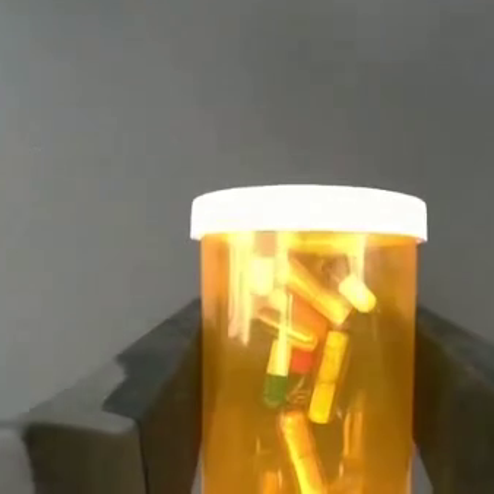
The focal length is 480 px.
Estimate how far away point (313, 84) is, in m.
0.153
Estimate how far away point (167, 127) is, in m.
0.156
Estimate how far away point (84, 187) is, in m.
0.157
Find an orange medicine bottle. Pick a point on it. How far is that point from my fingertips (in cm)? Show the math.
Where the fingertips would meet: at (311, 318), depth ≈ 11.0 cm
Orange medicine bottle: at (307, 335), depth ≈ 7.7 cm
Ahead = object depth - fingertip depth = 7.7 - 11.0 = -3.3 cm
Right of the fingertips ≈ -0.4 cm
Down from the fingertips ≈ -0.3 cm
Total distance = √(ahead² + right² + down²) = √((-3.3)² + (-0.4)² + (-0.3)²) = 3.3 cm
